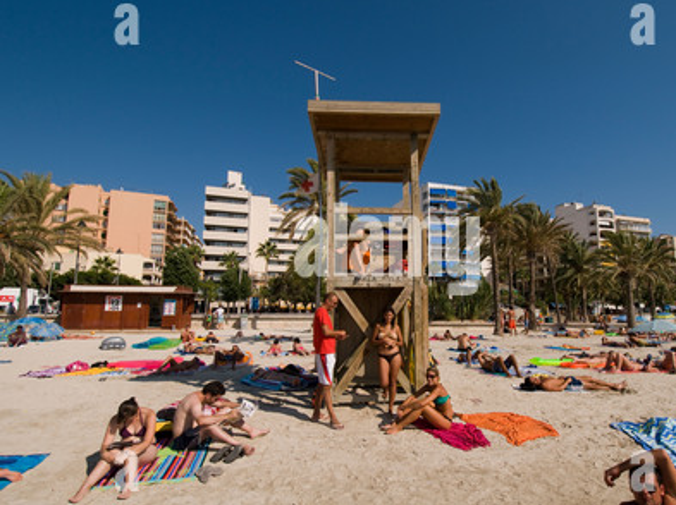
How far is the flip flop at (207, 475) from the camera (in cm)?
393.2
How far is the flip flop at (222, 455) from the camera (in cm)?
444.3
